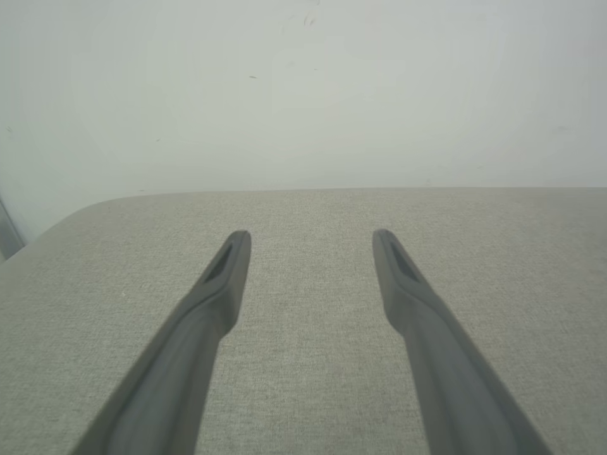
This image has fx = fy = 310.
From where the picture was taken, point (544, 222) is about fifteen inches away.
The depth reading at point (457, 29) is twenty-one inches.
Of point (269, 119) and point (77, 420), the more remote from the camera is point (269, 119).
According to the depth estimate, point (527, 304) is ten inches from the camera.
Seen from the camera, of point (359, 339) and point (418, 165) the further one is point (418, 165).
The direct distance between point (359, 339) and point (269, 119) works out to twenty inches.
